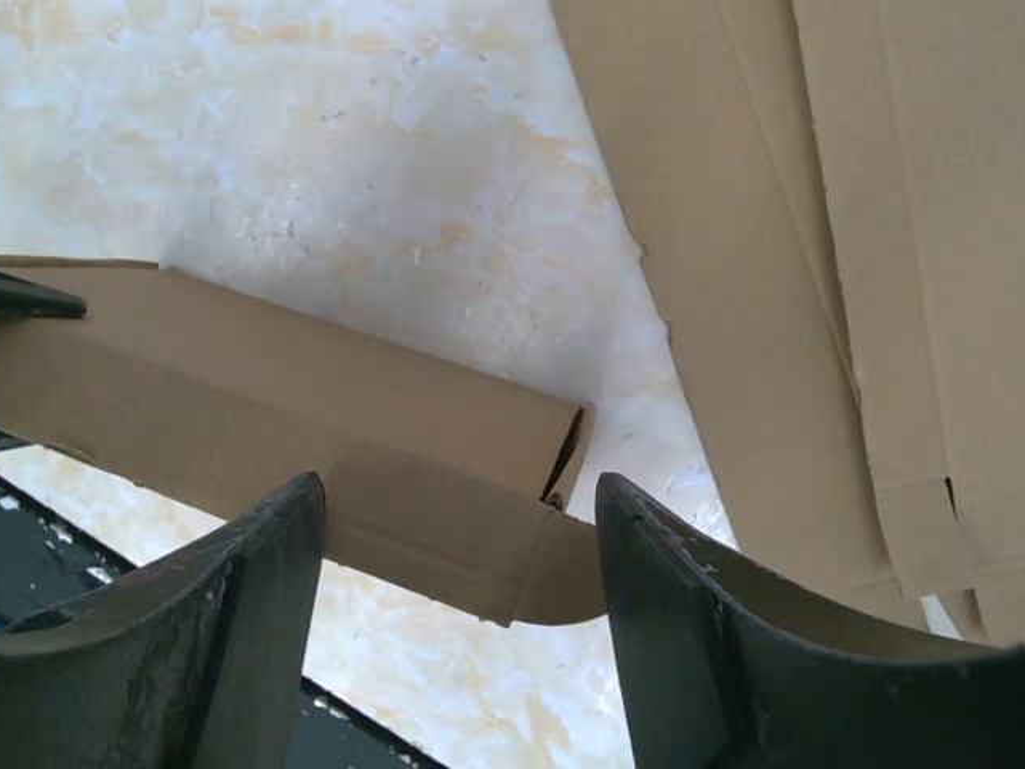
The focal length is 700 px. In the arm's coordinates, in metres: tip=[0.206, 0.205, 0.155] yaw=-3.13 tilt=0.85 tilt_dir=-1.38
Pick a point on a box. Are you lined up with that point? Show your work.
Box: at (281, 377)
Spot straight below the gripper: (465, 480)
Offset right in the picture ~ -0.058 m
Offset up in the picture ~ 0.022 m
Picture right, in the arm's axes = (cos(yaw), sin(yaw)) = (cos(-3.13), sin(-3.13)) = (-1.000, -0.012)
Picture up, in the arm's axes = (-sin(yaw), cos(yaw)) = (0.012, -1.000)
Move = offset right * picture right + offset up * picture up = -0.058 * (-1.000, -0.012) + 0.022 * (0.012, -1.000) = (0.058, -0.021) m
Goal = tip + move = (0.206, 0.205) + (0.058, -0.021) = (0.264, 0.184) m
Distance to move = sqrt(0.058**2 + (-0.021)**2) = 0.062 m
Lined up (within 0.02 m)? 0.062 >= 0.02, so no
